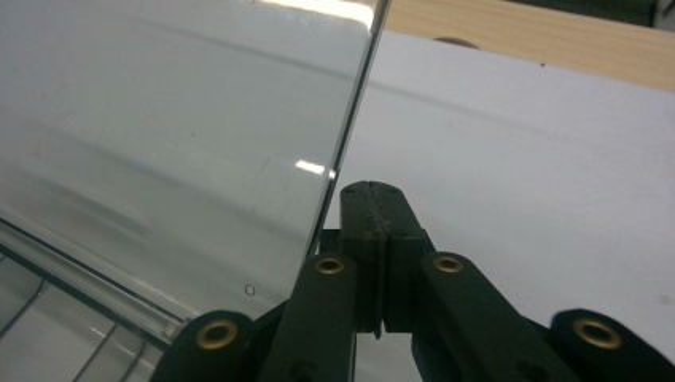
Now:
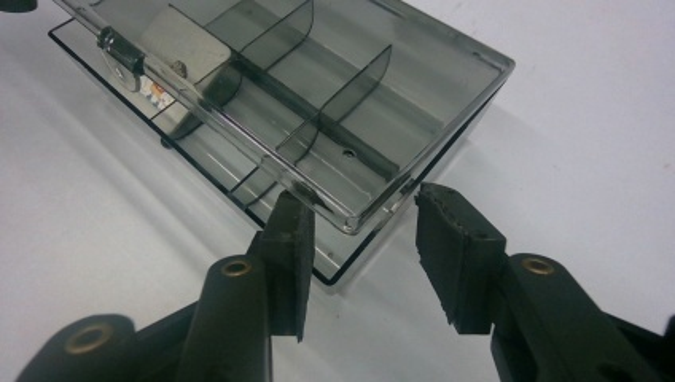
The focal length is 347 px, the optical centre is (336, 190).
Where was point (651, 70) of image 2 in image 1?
[522, 208]
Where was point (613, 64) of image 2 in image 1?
[473, 210]
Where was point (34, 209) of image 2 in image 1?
out of view
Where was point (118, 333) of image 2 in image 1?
on the gripper
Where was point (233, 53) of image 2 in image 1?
out of view
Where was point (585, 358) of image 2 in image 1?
on the gripper
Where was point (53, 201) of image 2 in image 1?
out of view
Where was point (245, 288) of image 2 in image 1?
on the gripper
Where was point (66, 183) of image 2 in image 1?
out of view
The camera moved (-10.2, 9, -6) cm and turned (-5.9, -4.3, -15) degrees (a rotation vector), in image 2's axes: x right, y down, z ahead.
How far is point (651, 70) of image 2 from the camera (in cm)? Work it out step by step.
Same point in image 1: (522, 208)
Lens distortion: small
Corrected for the turn = (522, 208) rotated by (5.9, 4.3, 15) degrees = (548, 225)
Shift in y = 225 - 70 = 155 px
Pixels from centre = 225 - 190 = 35 px
Depth = (focal length * move down - pixels from centre * move ahead) / shift = (347 * 9 - 35 * (-6)) / 155 = (3123 - (-210)) / 155 = 3333 / 155 = 21.5 cm
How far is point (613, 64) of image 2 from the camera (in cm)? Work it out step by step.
Same point in image 1: (473, 210)
Lens distortion: small
Corrected for the turn = (473, 210) rotated by (5.9, 4.3, 15) degrees = (497, 214)
Shift in y = 214 - 64 = 150 px
Pixels from centre = 214 - 190 = 24 px
Depth = (focal length * move down - pixels from centre * move ahead) / shift = (347 * 9 - 24 * (-6)) / 150 = (3123 - (-144)) / 150 = 3267 / 150 = 21.8 cm
